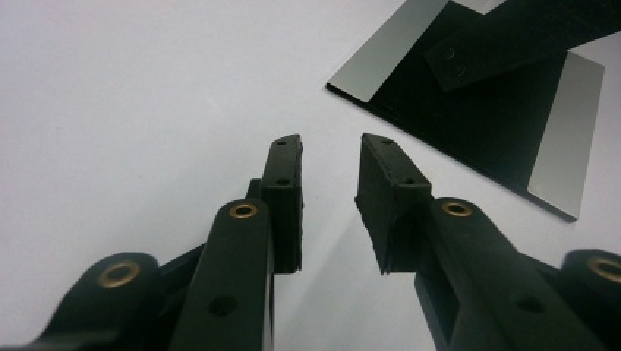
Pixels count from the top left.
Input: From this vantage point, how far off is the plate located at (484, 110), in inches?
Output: Approximately 8.1 inches.
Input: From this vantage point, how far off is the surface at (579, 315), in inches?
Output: Approximately 2.4 inches.
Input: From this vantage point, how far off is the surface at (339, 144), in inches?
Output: Approximately 7.2 inches.
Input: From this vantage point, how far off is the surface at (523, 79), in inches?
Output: Approximately 9.1 inches.
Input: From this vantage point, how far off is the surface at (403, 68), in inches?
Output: Approximately 8.7 inches.
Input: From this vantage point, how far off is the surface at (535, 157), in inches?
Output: Approximately 7.5 inches.
